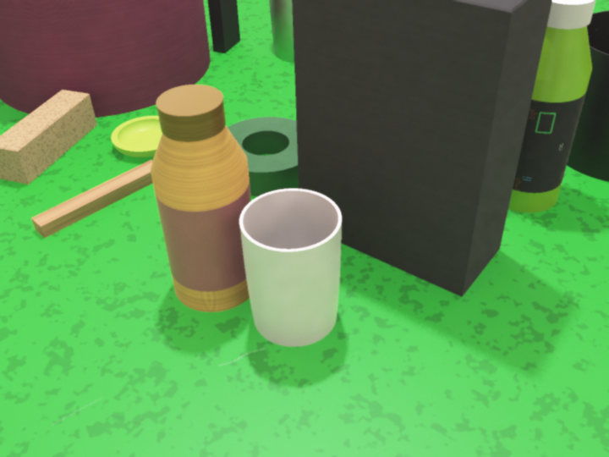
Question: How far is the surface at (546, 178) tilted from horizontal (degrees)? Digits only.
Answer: 90

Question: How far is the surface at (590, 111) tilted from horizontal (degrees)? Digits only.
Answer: 89

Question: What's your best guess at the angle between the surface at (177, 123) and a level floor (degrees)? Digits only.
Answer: 90

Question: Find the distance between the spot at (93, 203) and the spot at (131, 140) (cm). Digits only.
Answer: 8.3

